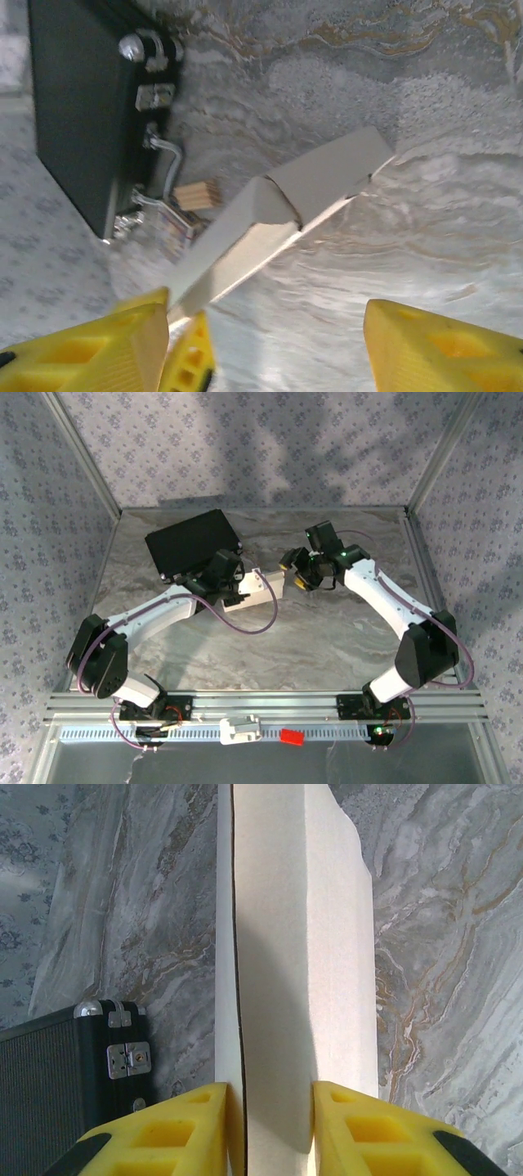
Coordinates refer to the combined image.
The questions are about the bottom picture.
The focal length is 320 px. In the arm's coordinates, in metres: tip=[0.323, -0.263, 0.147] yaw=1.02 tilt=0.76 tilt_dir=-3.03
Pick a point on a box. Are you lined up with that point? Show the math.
Box: at (302, 947)
Where the gripper would land if it went straight down: (269, 1101)
Gap right in the picture ~ 0.014 m
Gap up in the picture ~ 0.043 m
Picture right, in the arm's axes = (cos(yaw), sin(yaw)) = (cos(1.02), sin(1.02)) = (0.523, 0.852)
Picture up, in the arm's axes = (-sin(yaw), cos(yaw)) = (-0.852, 0.523)
Move = gap right * picture right + gap up * picture up = 0.014 * (0.523, 0.852) + 0.043 * (-0.852, 0.523) = (-0.029, 0.034) m
New position = tip + move = (0.323, -0.263) + (-0.029, 0.034) = (0.294, -0.229) m
Distance to move = sqrt((-0.029)**2 + 0.034**2) = 0.045 m
Lined up (within 0.02 m)? 0.045 >= 0.02, so no
